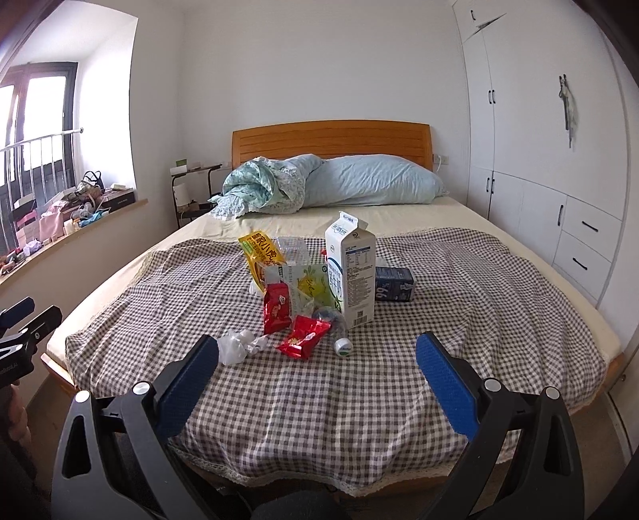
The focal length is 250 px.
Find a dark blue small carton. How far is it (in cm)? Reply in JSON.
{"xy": [393, 284], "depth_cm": 54.0}
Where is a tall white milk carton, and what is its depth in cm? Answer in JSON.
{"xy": [352, 272], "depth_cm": 43.2}
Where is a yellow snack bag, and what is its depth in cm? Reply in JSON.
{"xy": [260, 256], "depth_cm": 51.7}
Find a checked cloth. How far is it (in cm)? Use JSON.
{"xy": [360, 400], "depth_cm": 32.6}
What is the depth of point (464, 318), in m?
0.47
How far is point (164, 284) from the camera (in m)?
0.62
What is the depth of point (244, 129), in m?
1.90
